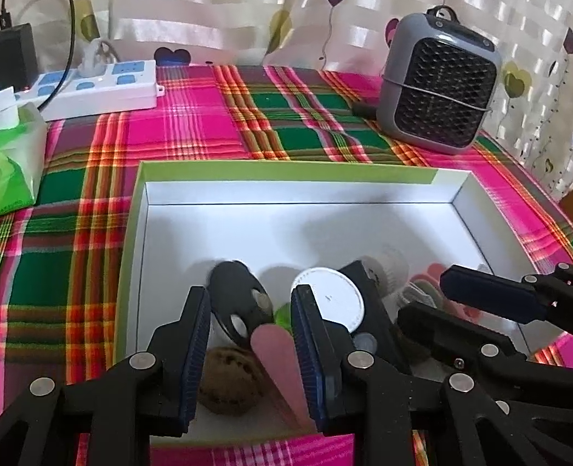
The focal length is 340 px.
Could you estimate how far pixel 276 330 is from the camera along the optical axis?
138 mm

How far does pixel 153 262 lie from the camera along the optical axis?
0.574 feet

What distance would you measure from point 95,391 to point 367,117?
0.36 m

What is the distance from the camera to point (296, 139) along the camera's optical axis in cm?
29.1

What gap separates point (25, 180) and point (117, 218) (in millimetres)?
67

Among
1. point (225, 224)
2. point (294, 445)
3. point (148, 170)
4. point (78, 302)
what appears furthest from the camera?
point (225, 224)

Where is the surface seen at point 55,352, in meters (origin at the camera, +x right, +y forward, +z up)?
(-0.109, 0.128, -0.061)

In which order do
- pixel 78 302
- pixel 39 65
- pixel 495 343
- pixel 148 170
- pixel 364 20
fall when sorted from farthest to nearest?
pixel 364 20 > pixel 39 65 > pixel 148 170 > pixel 78 302 > pixel 495 343

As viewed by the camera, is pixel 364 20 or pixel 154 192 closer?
pixel 154 192

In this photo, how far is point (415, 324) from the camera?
138mm

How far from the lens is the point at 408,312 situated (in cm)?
14.0

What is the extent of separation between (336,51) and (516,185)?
11.65 inches

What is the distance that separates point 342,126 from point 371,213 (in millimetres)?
130

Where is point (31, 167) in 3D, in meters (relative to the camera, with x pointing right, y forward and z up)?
(-0.164, 0.170, 0.040)

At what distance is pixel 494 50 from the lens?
246 millimetres

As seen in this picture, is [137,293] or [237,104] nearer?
[137,293]

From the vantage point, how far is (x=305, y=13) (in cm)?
34.7

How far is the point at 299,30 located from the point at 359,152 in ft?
0.66

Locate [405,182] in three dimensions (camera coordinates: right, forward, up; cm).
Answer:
(8.7, 23.3, 3.5)

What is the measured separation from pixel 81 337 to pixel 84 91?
232 millimetres

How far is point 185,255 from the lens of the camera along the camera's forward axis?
7.19 inches

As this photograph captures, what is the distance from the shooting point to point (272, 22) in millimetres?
361

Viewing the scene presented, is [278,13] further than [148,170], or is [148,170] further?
[278,13]
